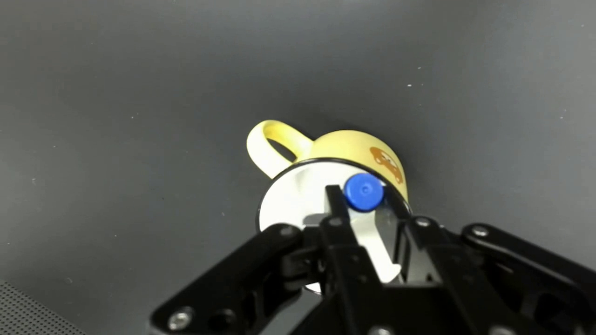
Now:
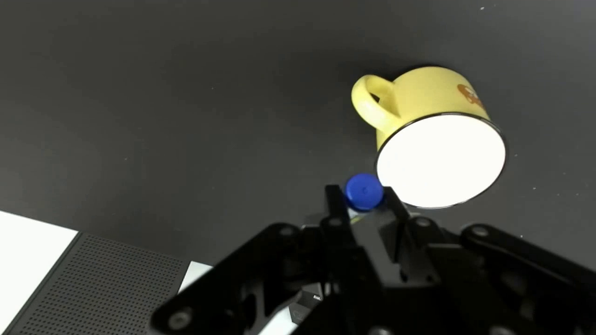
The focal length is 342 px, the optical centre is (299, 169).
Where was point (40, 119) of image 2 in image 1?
out of view
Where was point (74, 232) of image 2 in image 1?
out of view
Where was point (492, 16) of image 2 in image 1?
[422, 95]
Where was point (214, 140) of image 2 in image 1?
[126, 178]
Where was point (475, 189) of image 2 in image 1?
hidden
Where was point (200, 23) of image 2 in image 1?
[134, 48]
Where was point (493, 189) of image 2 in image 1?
hidden
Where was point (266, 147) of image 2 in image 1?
[178, 199]
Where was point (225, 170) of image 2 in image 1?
[132, 217]
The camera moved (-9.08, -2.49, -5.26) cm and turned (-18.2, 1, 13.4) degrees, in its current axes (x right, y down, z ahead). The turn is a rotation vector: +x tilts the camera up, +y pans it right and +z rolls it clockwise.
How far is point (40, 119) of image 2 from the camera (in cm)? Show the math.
Match in image 1: out of view, so can't triangulate
Depth by eye ≈ 40.3 cm
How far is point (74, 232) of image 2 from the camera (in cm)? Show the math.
Match in image 1: out of view, so can't triangulate
Depth by eye ≈ 102.6 cm
